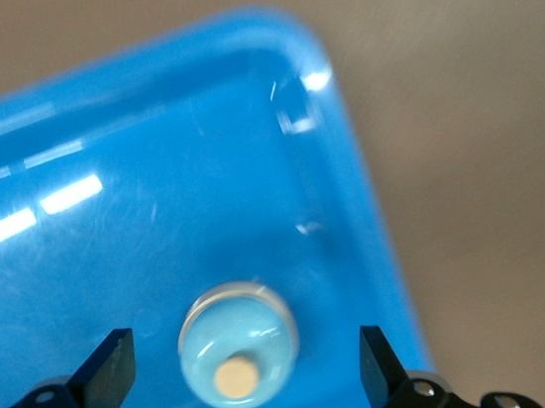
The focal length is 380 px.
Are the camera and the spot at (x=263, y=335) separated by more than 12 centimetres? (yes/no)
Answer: yes
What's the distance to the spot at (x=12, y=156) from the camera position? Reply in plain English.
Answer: It's 19.6 centimetres away.
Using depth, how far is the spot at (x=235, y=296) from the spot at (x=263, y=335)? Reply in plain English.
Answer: 2.6 centimetres or so.
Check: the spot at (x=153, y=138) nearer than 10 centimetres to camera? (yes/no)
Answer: no
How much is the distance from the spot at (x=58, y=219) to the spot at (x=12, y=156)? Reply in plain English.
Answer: The distance is about 3.9 centimetres.
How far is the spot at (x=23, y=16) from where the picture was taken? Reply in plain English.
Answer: I'd say 19.7 centimetres.
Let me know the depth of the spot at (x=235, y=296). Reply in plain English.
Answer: 20.5 centimetres or so.
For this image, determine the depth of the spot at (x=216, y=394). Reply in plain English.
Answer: I'd say 18.7 centimetres.
